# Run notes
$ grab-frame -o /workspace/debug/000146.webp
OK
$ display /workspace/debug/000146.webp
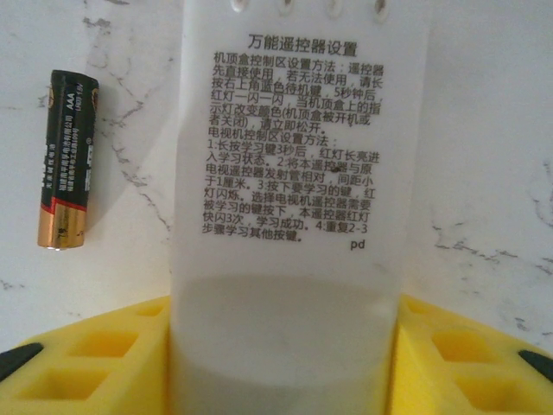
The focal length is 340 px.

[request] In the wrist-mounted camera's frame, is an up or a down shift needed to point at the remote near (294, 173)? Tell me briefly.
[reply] Up in the wrist-cam view.
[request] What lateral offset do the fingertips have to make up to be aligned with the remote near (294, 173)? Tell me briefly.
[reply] Best guess: 3 mm right.
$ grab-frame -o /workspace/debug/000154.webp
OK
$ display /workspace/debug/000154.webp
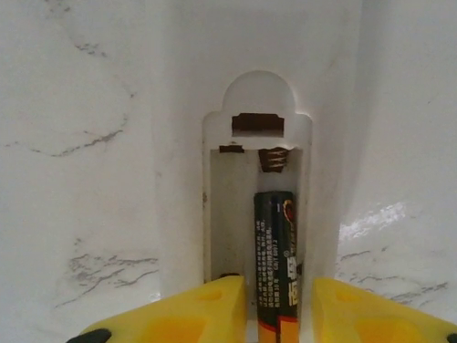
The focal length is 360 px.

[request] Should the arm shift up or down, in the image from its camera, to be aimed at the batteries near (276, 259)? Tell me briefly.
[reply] Up from the camera's view.
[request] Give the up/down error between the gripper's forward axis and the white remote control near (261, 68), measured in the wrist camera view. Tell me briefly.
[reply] Offset is 56 mm up.
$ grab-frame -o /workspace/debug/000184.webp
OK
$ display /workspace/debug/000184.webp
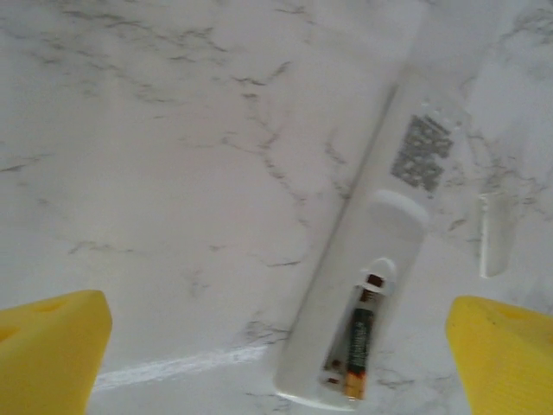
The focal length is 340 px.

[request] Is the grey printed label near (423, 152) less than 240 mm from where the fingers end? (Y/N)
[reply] Y
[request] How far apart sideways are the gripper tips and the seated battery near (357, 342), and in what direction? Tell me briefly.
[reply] 40 mm right, more or less.
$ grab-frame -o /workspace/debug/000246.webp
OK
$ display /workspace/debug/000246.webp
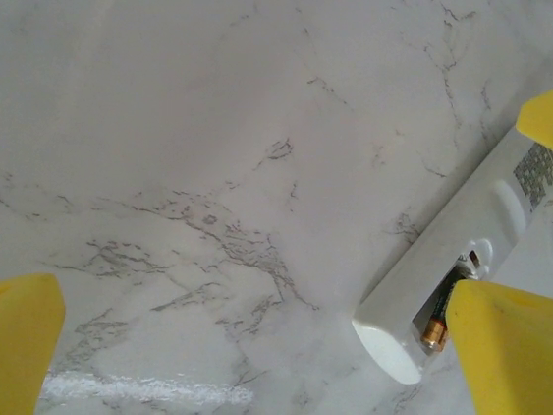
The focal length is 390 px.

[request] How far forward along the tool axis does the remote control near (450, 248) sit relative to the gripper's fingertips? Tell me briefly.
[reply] It's 92 mm.
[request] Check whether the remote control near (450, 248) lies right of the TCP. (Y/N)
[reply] Y
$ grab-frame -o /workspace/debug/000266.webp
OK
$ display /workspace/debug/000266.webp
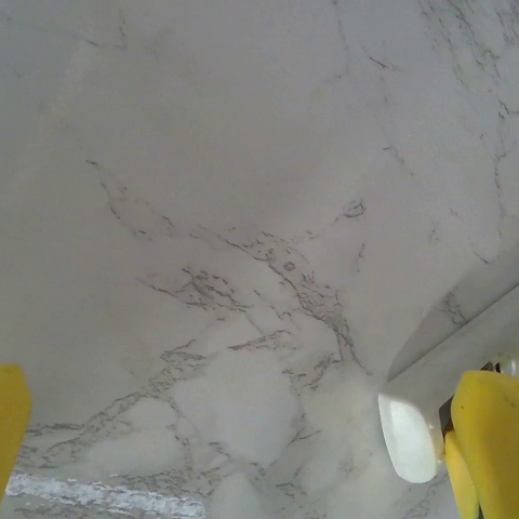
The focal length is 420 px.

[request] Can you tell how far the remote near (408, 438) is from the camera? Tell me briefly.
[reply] Roughly 191 mm.
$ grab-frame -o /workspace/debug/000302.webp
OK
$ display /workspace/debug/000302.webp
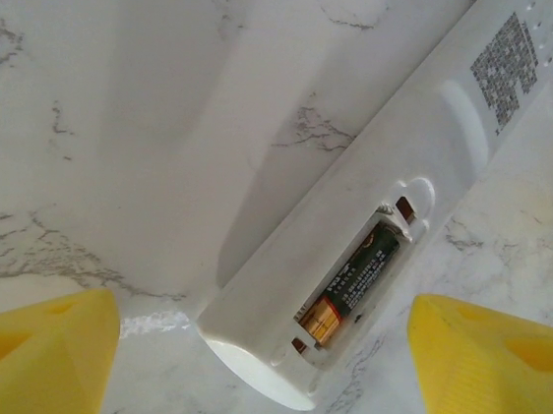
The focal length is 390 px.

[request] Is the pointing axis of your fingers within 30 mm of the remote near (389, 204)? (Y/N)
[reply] N
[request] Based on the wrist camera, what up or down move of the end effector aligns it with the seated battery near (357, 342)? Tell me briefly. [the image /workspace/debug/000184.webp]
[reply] Move 72 mm down.
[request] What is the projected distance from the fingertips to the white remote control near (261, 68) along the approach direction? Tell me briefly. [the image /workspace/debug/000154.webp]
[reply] I'd say 12 mm.
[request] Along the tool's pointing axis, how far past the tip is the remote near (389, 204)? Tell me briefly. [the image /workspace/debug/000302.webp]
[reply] 38 mm ahead.
